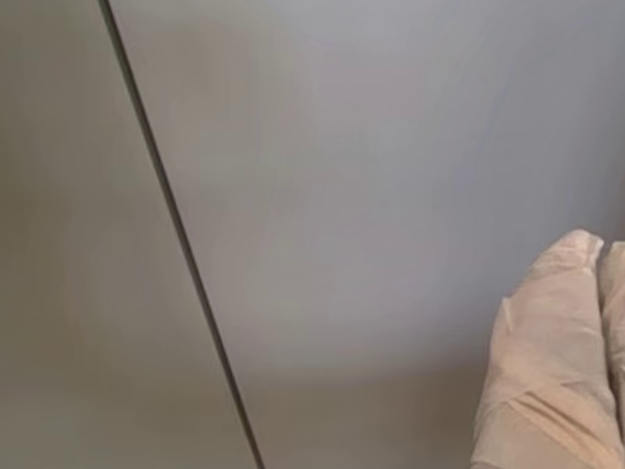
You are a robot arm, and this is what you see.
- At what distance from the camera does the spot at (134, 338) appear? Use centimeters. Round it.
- Approx. 50cm.
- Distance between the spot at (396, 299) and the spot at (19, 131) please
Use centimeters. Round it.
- Approx. 20cm.
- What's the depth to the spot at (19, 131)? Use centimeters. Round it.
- Approx. 42cm.
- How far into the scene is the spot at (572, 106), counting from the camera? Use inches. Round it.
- Approx. 17in.
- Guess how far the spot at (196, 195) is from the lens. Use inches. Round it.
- Approx. 18in.
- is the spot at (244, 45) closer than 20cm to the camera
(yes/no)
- No.
